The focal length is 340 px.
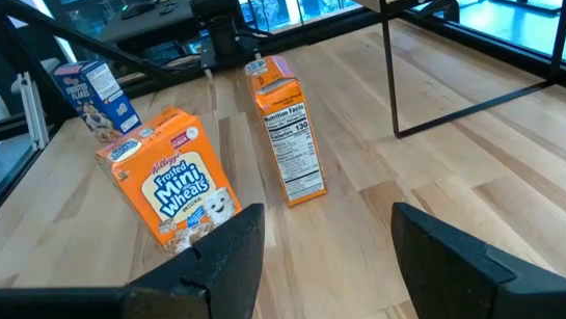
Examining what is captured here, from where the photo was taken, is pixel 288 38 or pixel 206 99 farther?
pixel 288 38

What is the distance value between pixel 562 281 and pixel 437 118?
36.0 centimetres

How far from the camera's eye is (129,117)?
21.55 inches

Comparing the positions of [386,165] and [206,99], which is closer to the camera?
[386,165]

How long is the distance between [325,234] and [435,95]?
0.26 meters

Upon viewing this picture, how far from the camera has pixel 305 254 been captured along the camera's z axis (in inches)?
11.19

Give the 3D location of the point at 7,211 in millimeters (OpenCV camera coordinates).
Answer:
(-370, 70, 471)

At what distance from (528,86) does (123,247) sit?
496 millimetres

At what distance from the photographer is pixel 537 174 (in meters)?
0.28

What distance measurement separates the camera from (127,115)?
0.54m

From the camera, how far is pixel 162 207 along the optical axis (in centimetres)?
26.2

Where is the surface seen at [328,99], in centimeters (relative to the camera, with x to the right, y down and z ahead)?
(6.8, -8.9, 49.5)

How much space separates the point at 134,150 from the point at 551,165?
0.35 m

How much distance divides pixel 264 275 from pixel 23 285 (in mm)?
253

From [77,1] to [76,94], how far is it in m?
3.08

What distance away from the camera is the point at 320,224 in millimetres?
305

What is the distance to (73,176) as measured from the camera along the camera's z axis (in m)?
0.51

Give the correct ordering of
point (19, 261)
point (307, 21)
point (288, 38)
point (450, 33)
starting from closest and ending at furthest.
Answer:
1. point (19, 261)
2. point (450, 33)
3. point (288, 38)
4. point (307, 21)

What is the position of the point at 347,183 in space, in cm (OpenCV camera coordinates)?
(6.6, 2.4, 34.0)

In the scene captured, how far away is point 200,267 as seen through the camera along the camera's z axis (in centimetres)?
6.6

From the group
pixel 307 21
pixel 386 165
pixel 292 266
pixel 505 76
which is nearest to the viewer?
pixel 292 266

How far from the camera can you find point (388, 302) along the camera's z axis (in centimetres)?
23.2

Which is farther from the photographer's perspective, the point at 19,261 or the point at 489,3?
the point at 489,3
